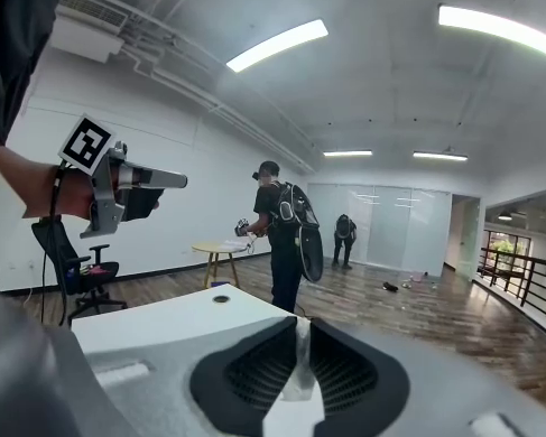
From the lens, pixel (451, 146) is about 2.56 m away.
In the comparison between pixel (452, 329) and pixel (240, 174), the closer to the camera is pixel (452, 329).
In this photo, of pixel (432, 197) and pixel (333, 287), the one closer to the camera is pixel (333, 287).
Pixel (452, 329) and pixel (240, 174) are 4.05 m apart.
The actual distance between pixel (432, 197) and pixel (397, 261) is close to 1.82 m.
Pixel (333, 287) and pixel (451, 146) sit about 4.26 m from each other.
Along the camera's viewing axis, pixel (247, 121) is 2.68 m out.
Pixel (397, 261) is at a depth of 3.41 m.
